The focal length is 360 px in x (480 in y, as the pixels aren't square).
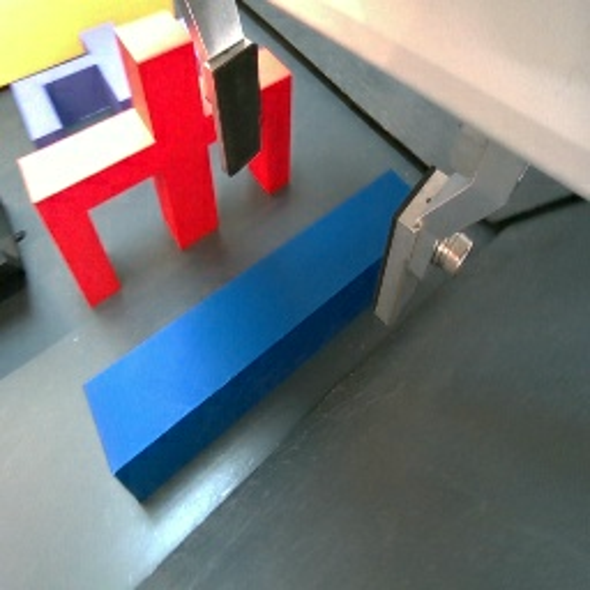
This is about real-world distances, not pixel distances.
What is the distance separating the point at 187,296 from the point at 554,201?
24.6 centimetres

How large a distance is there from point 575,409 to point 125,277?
0.238 meters

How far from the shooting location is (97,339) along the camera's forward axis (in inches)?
8.48

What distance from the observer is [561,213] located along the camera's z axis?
0.756 feet

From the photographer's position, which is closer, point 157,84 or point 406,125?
point 157,84

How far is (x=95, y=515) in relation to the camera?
0.566 ft

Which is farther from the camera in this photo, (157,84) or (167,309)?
(167,309)

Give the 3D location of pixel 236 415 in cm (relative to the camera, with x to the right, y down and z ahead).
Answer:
(-2.8, 4.9, 19.1)

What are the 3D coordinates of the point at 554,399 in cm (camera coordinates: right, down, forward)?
(9.3, 2.8, 12.4)

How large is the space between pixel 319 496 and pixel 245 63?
13.5cm

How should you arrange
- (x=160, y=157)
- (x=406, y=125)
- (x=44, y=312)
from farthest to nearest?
(x=406, y=125)
(x=44, y=312)
(x=160, y=157)

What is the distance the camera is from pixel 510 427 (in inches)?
4.88

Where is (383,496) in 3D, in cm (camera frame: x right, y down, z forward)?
(3.4, 5.4, 12.6)

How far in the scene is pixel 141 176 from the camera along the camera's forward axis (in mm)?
199

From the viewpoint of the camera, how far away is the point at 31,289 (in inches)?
9.08

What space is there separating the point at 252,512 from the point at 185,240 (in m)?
0.146

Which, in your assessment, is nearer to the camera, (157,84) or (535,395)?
(535,395)

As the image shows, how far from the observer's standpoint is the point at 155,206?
267 mm

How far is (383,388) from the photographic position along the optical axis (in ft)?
0.570

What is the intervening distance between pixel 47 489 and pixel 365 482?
156mm

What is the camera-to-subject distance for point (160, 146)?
0.197 meters

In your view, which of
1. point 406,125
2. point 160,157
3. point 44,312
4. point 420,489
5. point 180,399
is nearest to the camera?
point 420,489

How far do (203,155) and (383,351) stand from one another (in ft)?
0.450
